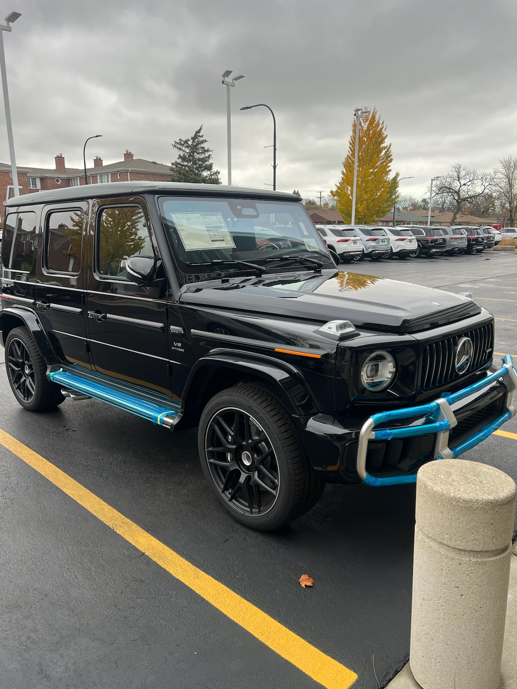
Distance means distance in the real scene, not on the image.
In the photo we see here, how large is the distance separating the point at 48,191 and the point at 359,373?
3409 mm

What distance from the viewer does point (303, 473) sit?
112 inches

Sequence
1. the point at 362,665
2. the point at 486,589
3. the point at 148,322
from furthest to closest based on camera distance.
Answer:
the point at 148,322 > the point at 362,665 > the point at 486,589

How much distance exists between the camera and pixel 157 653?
2.31m

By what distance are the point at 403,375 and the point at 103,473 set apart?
2.43 metres

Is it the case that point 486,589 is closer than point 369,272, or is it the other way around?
point 486,589

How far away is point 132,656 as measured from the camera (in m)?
2.30

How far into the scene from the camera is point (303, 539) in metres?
3.13

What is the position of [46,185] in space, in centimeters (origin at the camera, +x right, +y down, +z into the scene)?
(-2817, -2113, 7025)

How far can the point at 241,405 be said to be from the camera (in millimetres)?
2998

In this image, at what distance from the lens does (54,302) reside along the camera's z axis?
464 cm

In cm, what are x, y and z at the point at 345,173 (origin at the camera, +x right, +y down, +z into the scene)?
(744, -1467, 4534)

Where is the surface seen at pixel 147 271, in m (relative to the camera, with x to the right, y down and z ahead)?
(-0.73, -0.48, 3.49)

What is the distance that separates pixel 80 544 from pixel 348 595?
1572mm

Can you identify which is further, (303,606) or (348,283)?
(348,283)

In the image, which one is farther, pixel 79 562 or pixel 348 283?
pixel 348 283

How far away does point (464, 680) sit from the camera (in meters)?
1.97

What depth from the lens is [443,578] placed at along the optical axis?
6.24 ft

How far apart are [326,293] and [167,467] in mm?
1879

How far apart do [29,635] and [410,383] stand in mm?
2190

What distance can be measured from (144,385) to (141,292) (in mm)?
723

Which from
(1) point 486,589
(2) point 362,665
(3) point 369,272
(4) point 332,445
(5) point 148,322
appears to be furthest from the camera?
(3) point 369,272

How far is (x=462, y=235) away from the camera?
32.2 meters
